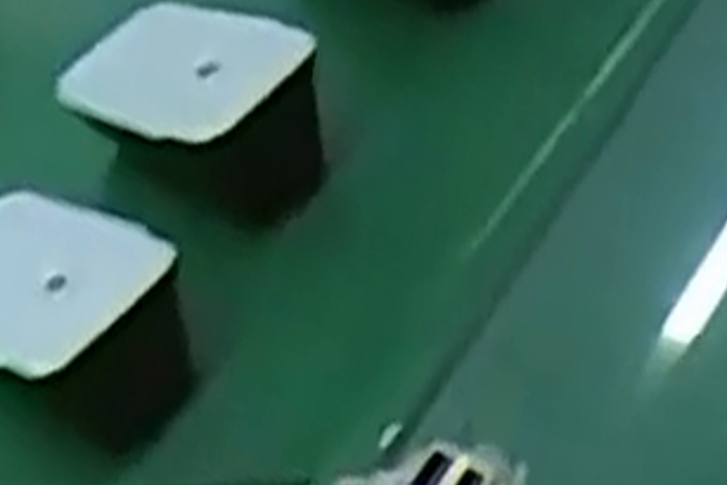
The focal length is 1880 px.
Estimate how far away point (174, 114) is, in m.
0.489
